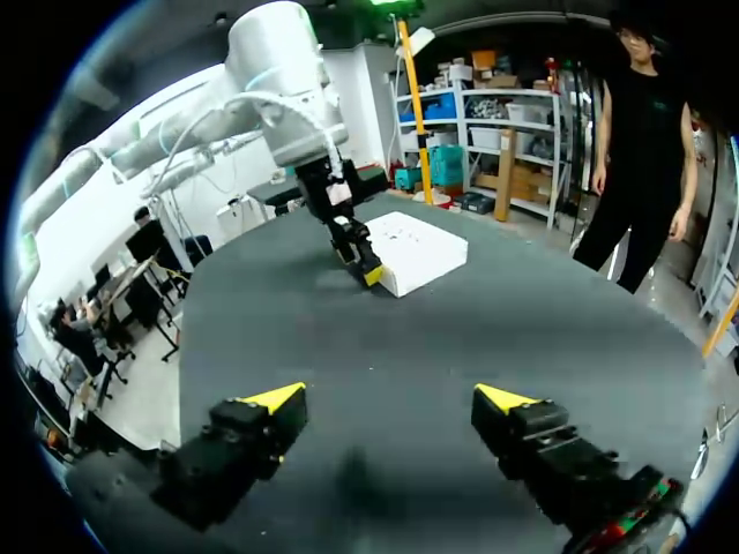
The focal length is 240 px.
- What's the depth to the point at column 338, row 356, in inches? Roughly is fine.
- 11 inches
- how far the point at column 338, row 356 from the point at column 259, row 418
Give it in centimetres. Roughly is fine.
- 23 centimetres
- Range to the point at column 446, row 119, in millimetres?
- 2257 millimetres
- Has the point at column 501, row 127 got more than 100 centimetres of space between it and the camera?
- Yes
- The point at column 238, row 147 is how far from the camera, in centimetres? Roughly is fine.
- 163 centimetres
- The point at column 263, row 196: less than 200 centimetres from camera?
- Yes
